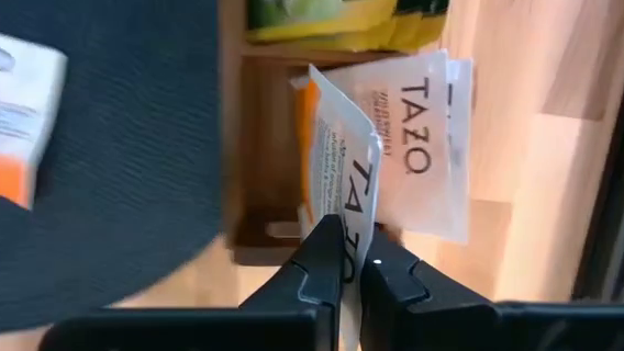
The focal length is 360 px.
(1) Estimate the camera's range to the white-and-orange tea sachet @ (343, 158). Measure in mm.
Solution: 97 millimetres.
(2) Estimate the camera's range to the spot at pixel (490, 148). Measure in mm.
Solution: 208 millimetres.
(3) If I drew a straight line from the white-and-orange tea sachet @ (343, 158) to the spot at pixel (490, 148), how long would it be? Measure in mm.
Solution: 147 millimetres.
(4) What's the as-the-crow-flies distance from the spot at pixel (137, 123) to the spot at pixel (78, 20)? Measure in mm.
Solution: 56 millimetres.
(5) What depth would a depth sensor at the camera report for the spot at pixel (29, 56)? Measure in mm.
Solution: 175 millimetres.
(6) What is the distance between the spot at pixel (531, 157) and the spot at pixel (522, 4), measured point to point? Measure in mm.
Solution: 86 millimetres.
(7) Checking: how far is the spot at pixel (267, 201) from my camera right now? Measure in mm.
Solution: 198 millimetres.
